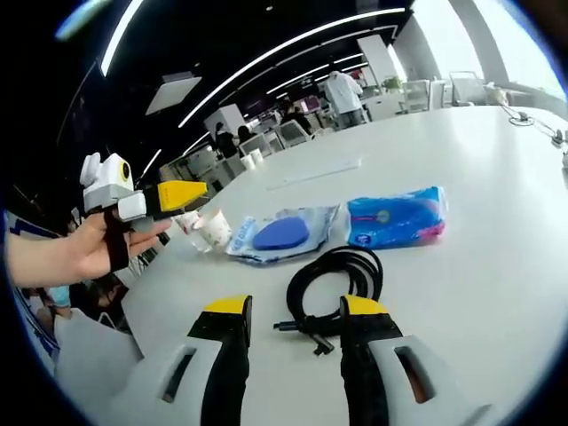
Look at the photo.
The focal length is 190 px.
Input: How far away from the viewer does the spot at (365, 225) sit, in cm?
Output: Close to 24.4 centimeters.
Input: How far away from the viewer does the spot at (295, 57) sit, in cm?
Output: Close to 376.6 centimeters.
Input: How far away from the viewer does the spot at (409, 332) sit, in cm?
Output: Close to 11.6 centimeters.
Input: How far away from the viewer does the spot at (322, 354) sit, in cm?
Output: Close to 13.7 centimeters.
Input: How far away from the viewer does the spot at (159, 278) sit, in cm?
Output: Close to 42.6 centimeters.
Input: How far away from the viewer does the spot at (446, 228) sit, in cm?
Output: Close to 17.8 centimeters.
